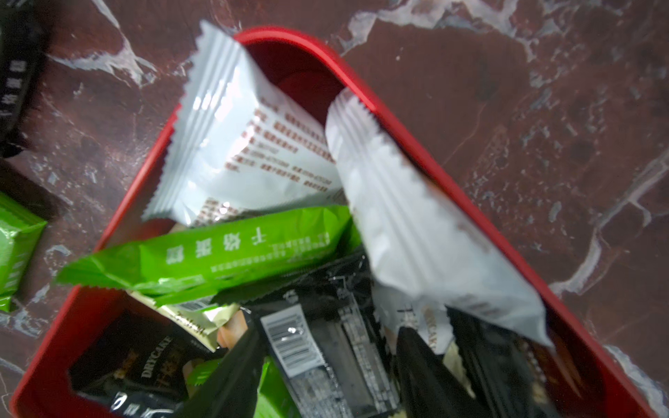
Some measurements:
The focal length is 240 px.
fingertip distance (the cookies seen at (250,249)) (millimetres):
51
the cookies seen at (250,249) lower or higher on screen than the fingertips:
higher
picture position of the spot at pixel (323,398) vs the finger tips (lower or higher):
lower
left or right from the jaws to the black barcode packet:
left
